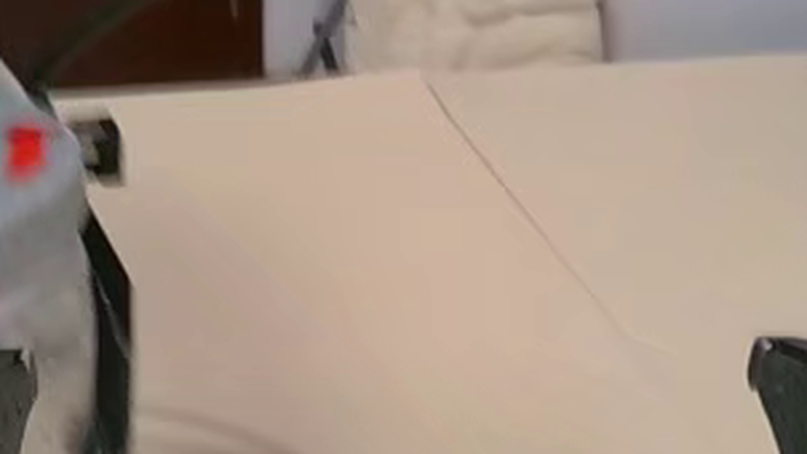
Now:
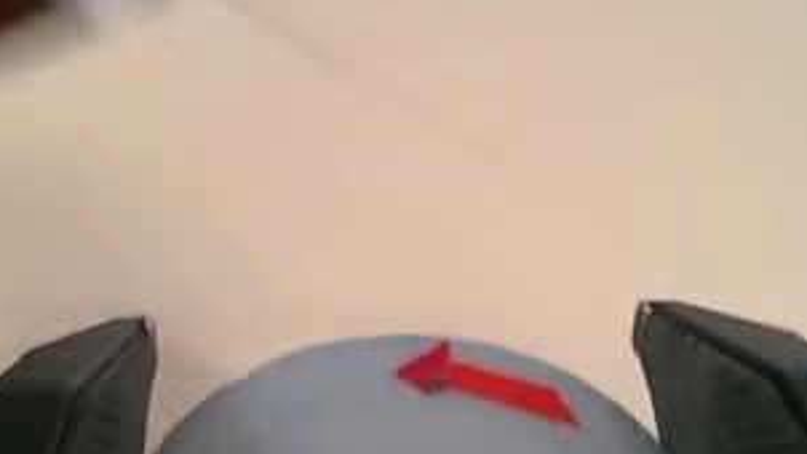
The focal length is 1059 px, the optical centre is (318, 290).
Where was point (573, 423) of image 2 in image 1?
moved
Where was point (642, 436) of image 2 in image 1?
on the gripper
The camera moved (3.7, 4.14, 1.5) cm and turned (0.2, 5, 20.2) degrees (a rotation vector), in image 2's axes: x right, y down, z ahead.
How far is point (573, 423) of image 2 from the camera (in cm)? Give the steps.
In image 1: it moved, so can't triangulate
Depth ≈ 9.0 cm
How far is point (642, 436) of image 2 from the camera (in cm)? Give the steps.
In image 1: it moves with the camera, so can't triangulate
Depth ≈ 9.1 cm
